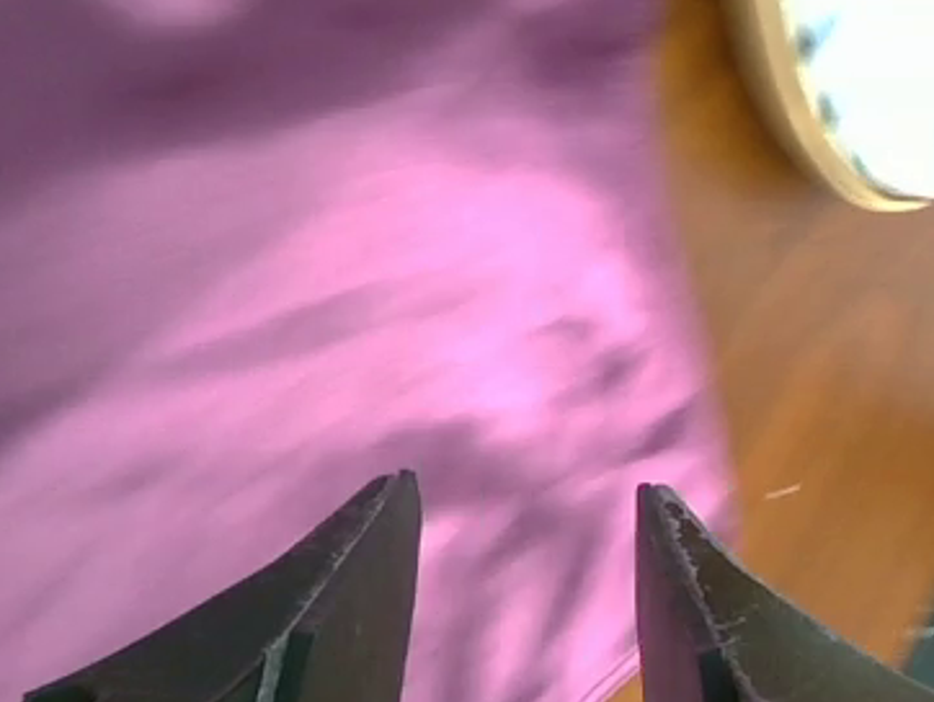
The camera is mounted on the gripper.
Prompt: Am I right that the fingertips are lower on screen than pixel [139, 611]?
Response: no

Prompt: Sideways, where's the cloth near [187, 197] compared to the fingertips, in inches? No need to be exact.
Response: left 3 inches

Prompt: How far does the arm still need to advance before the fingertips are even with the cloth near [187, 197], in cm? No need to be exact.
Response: 7 centimeters

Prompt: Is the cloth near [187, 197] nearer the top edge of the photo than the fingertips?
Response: yes

